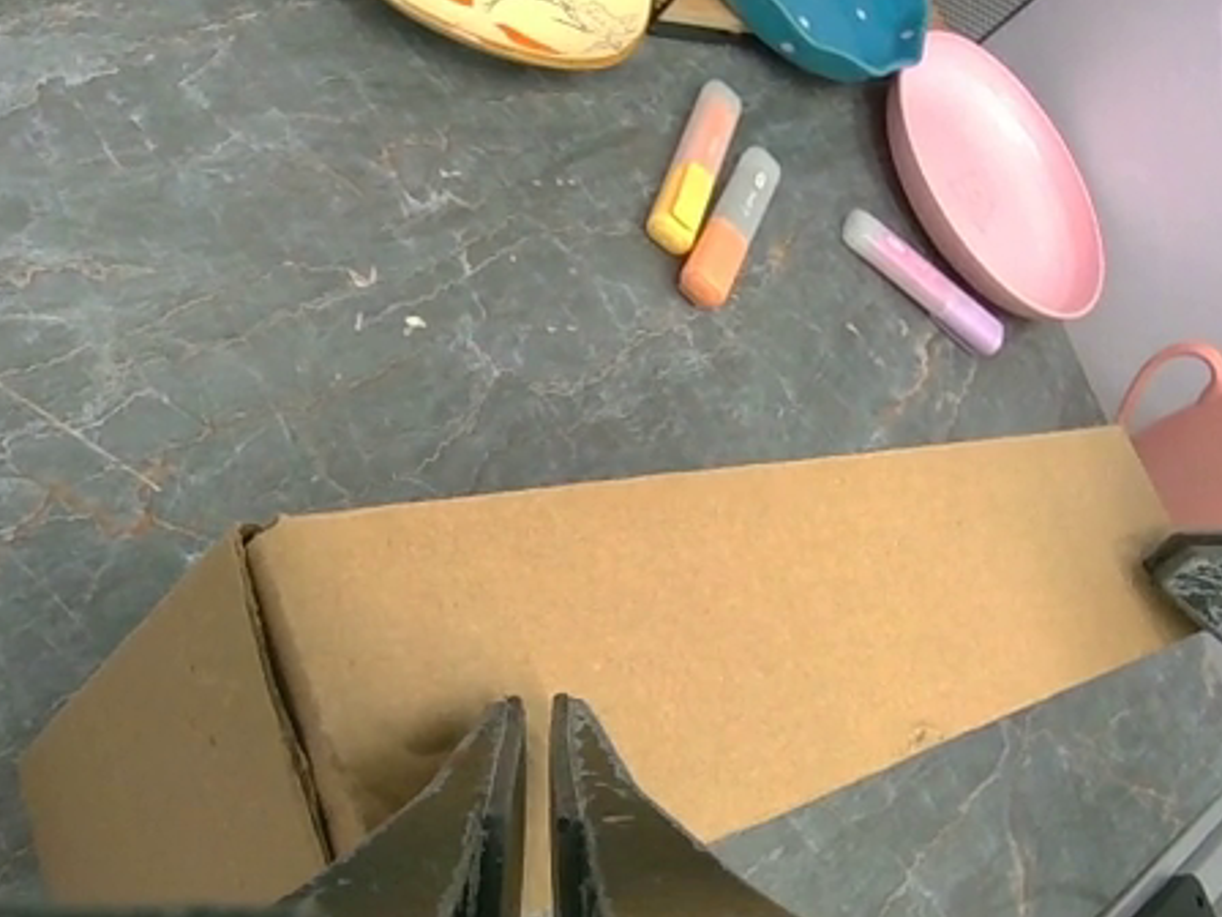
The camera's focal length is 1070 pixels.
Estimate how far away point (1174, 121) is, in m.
0.670
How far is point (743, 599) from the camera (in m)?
0.187
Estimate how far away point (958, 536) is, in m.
0.229
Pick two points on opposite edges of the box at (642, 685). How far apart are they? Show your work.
Actual size ≈ 29.2 cm
Endpoints: (24, 757), (1181, 624)
Apparent size = √((1181 - 24)² + (757 - 624)²) = 1165 px
